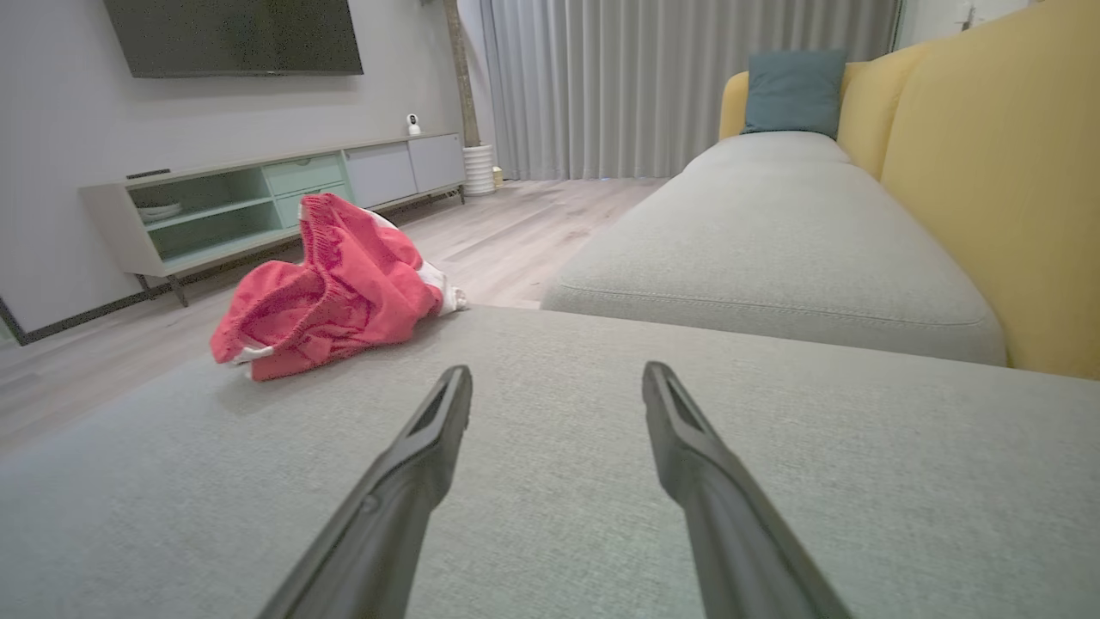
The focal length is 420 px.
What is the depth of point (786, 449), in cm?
22.0
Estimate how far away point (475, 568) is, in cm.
18.3
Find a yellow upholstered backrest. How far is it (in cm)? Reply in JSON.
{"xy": [991, 168], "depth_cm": 55.0}
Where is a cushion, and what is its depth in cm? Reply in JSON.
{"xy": [796, 78], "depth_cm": 210.7}
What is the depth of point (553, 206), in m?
2.81
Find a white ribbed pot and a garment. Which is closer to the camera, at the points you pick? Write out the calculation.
White ribbed pot: pixel (479, 153), depth ≈ 328.5 cm
Garment: pixel (322, 308), depth ≈ 34.4 cm
Compare the depths: 34.4 < 328.5
Closer: garment
